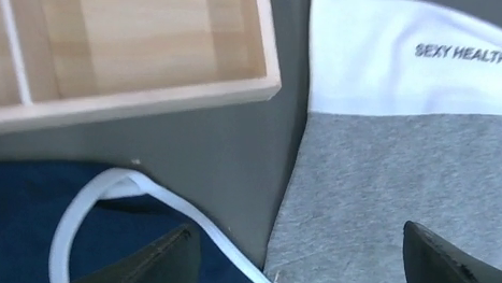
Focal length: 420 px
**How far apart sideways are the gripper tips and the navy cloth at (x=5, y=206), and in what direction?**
15.4 cm to the left.

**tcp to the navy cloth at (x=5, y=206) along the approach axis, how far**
Around 4.6 cm.

